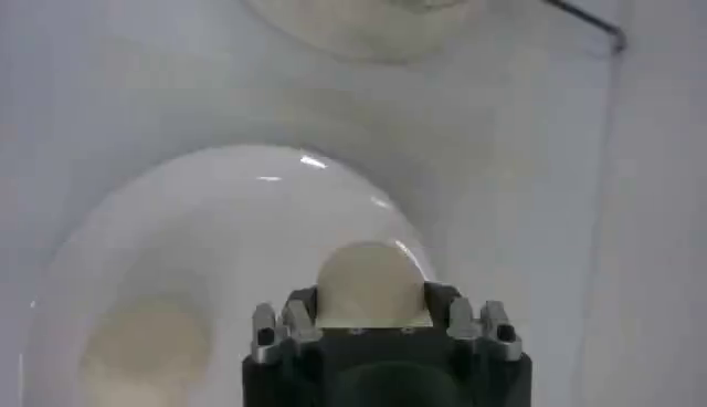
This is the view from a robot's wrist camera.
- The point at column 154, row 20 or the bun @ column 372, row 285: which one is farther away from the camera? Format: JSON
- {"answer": "point at column 154, row 20"}
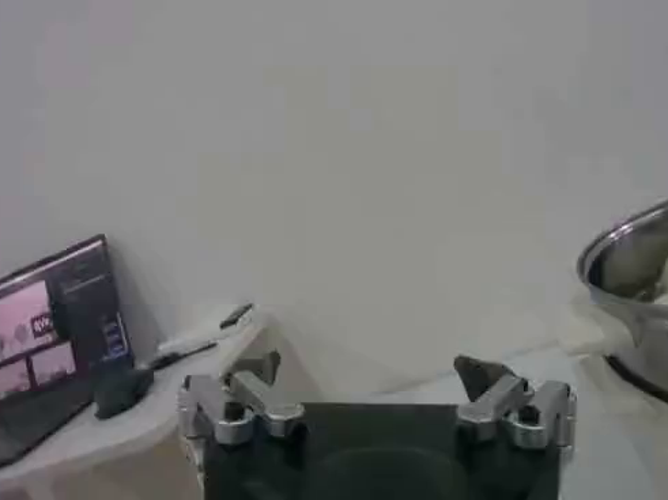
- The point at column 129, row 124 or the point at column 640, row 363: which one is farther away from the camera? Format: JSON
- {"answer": "point at column 129, row 124"}
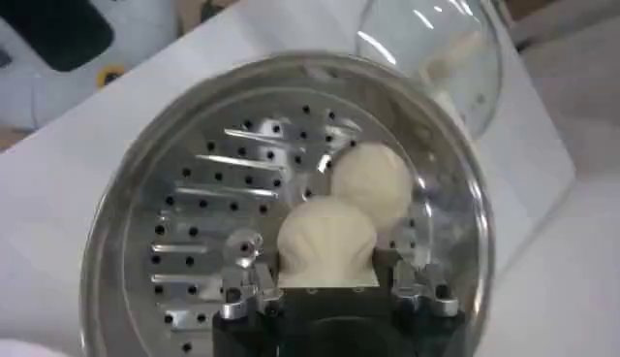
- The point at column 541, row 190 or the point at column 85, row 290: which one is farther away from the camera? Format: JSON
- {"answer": "point at column 541, row 190"}
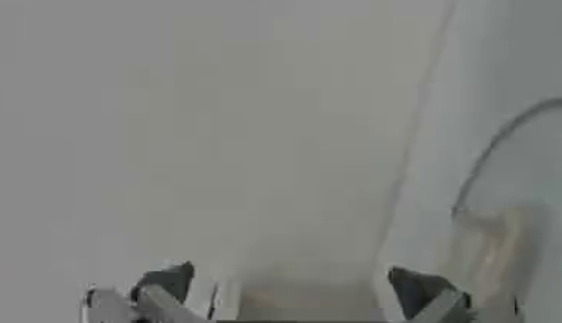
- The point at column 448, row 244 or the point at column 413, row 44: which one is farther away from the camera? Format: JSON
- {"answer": "point at column 413, row 44"}
